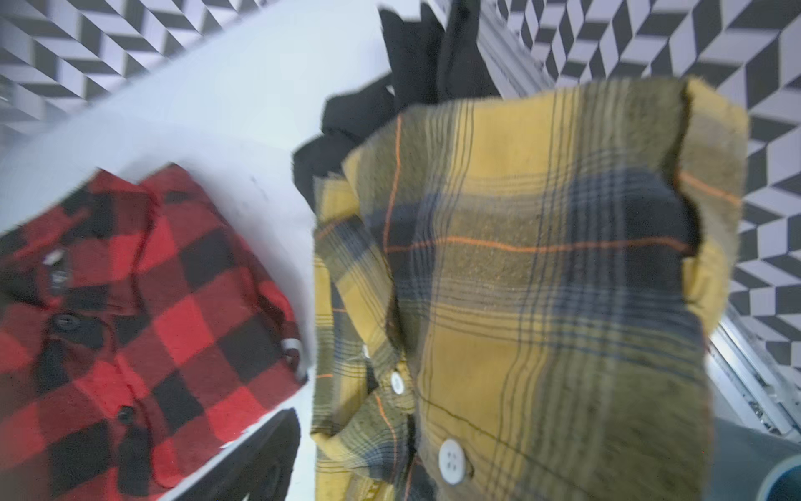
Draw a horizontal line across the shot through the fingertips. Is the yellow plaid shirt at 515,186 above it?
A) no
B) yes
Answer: B
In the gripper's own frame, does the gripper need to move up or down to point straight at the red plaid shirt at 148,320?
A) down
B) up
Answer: A
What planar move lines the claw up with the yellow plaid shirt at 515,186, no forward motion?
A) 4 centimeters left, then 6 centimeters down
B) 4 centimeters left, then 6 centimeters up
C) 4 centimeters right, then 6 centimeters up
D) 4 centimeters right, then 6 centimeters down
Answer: C
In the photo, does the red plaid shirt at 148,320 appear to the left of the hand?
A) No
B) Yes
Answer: B
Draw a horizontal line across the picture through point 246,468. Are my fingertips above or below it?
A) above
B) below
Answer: A
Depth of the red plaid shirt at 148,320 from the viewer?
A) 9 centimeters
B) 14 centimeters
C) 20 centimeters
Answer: C
